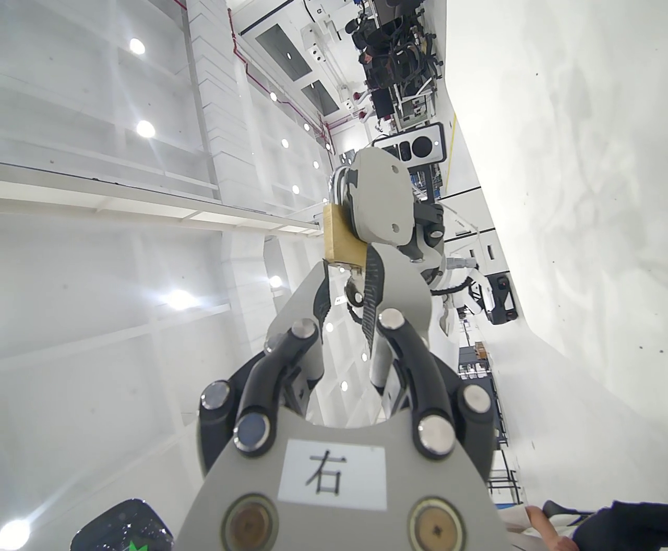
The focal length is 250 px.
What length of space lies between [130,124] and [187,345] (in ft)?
9.32

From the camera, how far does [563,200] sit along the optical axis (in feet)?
0.83

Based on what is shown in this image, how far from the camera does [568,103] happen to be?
192 millimetres

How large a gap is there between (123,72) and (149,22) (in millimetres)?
1119

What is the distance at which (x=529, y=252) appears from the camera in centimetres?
39.7

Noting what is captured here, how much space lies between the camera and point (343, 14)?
11.048 feet

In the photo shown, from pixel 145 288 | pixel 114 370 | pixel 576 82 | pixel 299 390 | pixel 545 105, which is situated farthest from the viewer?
pixel 145 288

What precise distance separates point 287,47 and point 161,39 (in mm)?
2528

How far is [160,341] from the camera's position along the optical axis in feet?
9.19

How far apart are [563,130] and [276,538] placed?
12.79 inches

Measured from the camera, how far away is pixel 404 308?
10.0 centimetres

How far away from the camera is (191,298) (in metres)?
3.23

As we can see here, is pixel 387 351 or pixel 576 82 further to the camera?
pixel 576 82

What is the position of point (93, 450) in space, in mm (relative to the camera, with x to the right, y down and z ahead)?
(-2242, 1700, 2069)

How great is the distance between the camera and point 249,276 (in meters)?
3.96

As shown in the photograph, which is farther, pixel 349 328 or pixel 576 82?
pixel 349 328

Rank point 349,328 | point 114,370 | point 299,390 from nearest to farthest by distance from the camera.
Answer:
point 299,390 < point 114,370 < point 349,328

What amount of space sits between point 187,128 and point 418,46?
356.3 centimetres

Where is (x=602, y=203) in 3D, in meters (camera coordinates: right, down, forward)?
(0.220, -0.052, 0.194)

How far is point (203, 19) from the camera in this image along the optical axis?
12.034 ft

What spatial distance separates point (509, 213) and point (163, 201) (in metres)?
3.28

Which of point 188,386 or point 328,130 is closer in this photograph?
point 188,386

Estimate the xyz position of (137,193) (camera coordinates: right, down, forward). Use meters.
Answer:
(-2.076, -0.760, 2.518)
